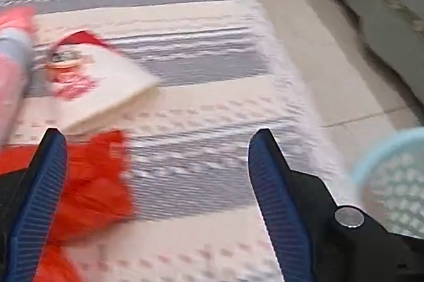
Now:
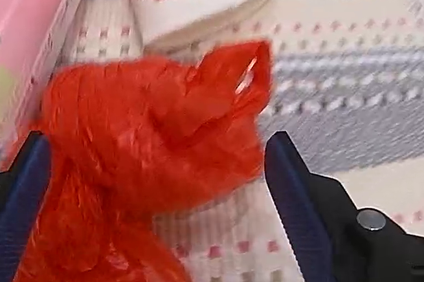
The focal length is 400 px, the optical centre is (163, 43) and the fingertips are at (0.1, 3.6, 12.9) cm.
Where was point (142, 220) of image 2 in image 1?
[54, 244]
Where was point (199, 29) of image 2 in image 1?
[99, 119]
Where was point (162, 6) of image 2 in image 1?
[72, 104]
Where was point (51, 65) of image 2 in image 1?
out of view
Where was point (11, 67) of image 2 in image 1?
out of view
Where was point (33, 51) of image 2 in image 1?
out of view
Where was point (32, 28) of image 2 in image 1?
out of view
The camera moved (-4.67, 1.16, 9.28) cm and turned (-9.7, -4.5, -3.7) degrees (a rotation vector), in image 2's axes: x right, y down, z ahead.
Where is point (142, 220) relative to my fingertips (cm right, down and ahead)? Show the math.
Same point in image 1: (54, 244)
Lens distortion: too large to triangulate
Depth: about 13.6 cm
Right of the camera: about -0.8 cm
Down from the camera: about 6.5 cm
From the fingertips = (right, down, depth) - fingertips = (-0.8, 6.5, 13.6) - (0.1, 3.6, 12.9) = (-0.9, 2.9, 0.7) cm
Is that point where the fingertips would close? no
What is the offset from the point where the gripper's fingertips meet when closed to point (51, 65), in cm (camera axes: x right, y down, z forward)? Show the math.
Same point in image 1: out of view, so can't triangulate
Depth: about 18.8 cm
Right of the camera: about -5.4 cm
Down from the camera: about 1.1 cm
From the fingertips = (right, down, depth) - fingertips = (-5.4, 1.1, 18.8) - (0.1, 3.6, 12.9) = (-5.5, -2.5, 5.9) cm
Is that point where the fingertips would close? no
